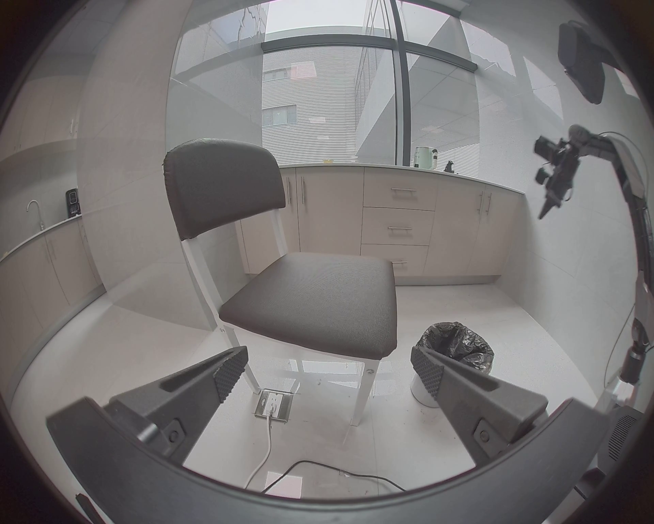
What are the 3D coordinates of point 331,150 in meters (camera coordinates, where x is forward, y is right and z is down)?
(1.283, 0.046, -0.904)

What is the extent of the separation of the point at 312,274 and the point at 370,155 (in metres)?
1.215

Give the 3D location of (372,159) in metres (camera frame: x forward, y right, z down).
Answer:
(1.238, 0.362, -0.807)

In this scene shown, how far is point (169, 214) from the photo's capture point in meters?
0.542

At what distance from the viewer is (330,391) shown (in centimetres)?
56.6

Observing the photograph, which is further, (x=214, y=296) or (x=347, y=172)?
(x=347, y=172)

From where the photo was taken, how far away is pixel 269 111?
115.4 cm

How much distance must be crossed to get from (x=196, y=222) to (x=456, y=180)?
123.1 centimetres

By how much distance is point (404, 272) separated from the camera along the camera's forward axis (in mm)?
1123

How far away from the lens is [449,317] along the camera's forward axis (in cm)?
89.6

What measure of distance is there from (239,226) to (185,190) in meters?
0.848

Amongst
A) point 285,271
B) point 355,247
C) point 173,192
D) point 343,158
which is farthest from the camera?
point 343,158

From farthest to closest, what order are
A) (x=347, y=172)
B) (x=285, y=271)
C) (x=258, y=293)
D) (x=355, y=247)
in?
(x=355, y=247) > (x=347, y=172) > (x=285, y=271) > (x=258, y=293)

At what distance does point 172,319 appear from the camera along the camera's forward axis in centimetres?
78.8

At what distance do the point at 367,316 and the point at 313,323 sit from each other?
0.100 m

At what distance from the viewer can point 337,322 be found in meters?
0.307

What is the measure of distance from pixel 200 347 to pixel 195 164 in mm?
825

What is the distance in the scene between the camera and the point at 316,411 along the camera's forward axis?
49.2 cm

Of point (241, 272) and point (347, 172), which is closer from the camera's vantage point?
point (347, 172)

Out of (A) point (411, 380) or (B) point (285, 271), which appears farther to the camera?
(A) point (411, 380)

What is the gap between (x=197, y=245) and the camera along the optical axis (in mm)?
297

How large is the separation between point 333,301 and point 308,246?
2.458ft

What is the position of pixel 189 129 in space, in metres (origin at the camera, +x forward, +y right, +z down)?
(0.503, -0.566, -0.554)
